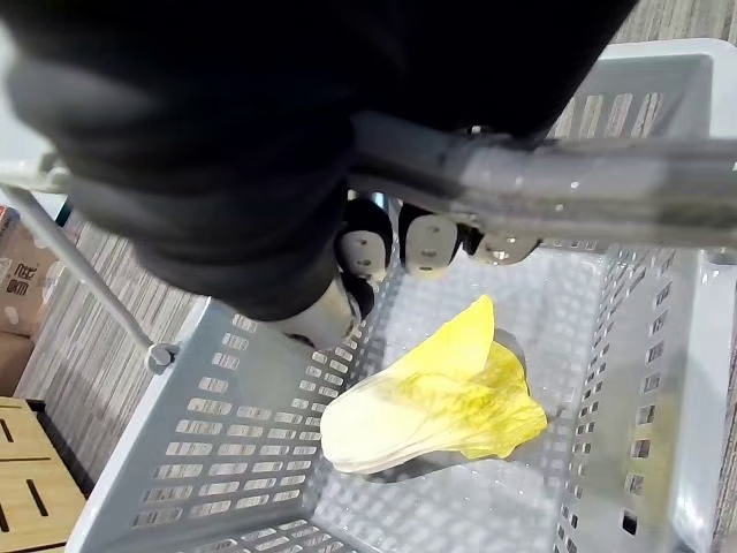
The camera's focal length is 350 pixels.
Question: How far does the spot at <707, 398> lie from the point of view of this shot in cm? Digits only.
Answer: 10.7

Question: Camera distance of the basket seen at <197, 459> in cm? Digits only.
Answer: 22.4

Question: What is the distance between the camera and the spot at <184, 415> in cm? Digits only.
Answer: 20.9

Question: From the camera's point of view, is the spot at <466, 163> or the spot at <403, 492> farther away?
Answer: spot at <403, 492>

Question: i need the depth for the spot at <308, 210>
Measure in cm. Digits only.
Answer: 6.0

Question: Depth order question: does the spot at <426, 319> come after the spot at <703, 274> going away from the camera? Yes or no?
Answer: Yes

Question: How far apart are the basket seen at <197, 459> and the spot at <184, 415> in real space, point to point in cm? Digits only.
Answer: 3.7

